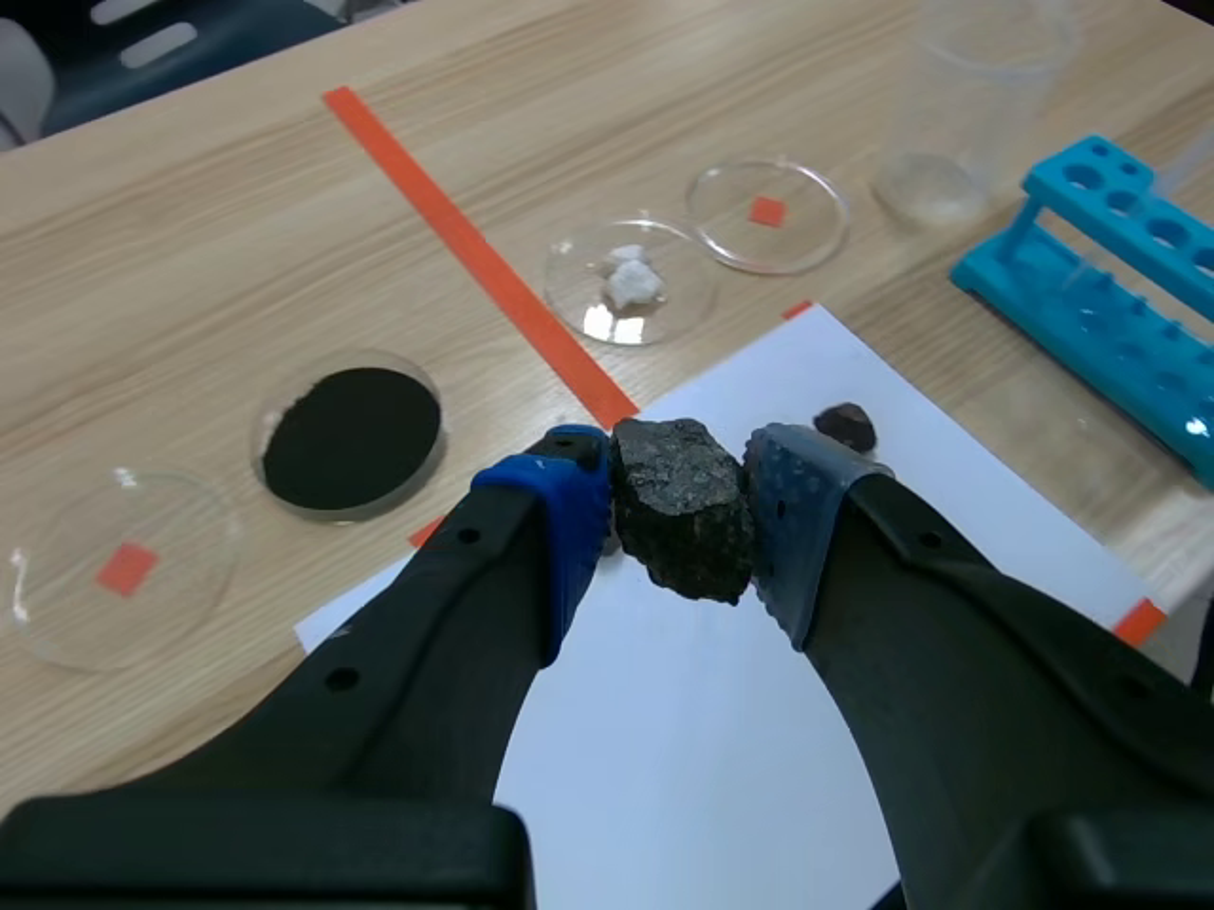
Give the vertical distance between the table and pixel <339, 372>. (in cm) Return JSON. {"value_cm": 0.0}
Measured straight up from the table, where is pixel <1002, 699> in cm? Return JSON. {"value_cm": 21.2}
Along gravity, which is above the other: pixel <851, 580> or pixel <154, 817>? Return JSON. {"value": "pixel <154, 817>"}
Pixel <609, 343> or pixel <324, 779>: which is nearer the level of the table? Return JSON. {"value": "pixel <609, 343>"}
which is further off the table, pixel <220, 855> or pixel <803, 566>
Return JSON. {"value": "pixel <220, 855>"}
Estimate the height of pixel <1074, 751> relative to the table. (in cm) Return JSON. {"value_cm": 21.9}
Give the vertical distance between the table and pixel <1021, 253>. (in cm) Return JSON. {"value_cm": 1.6}
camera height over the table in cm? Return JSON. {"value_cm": 29.5}
